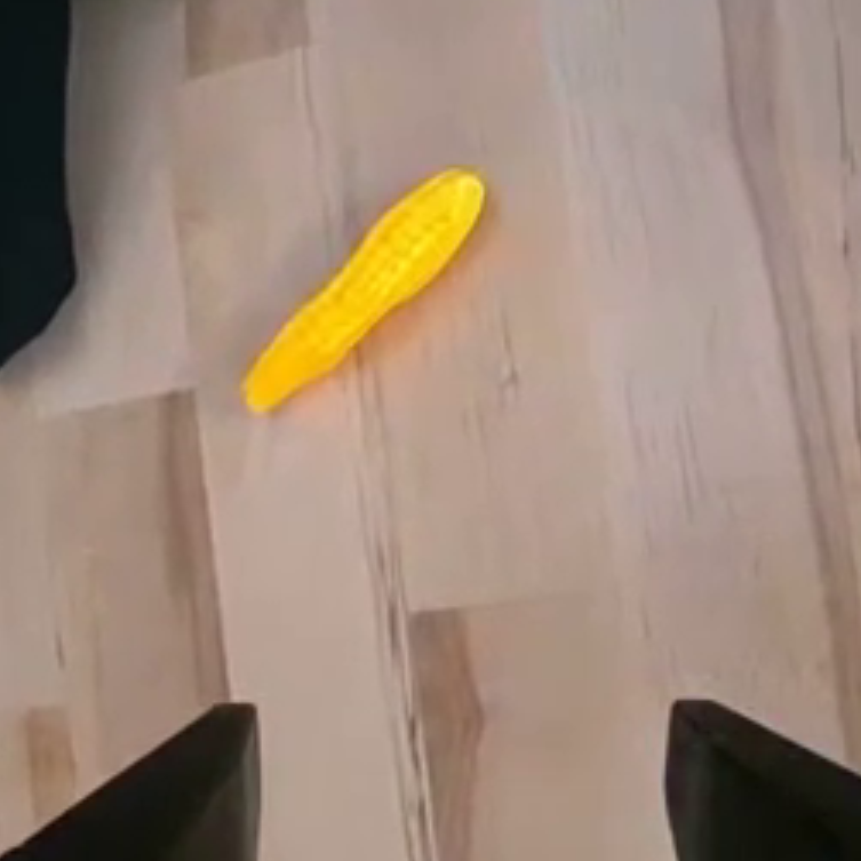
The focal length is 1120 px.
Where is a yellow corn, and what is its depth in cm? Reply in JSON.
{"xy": [423, 231], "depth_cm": 22.1}
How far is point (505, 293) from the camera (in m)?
0.23
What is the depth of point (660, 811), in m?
0.22
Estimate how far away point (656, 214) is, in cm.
21.7
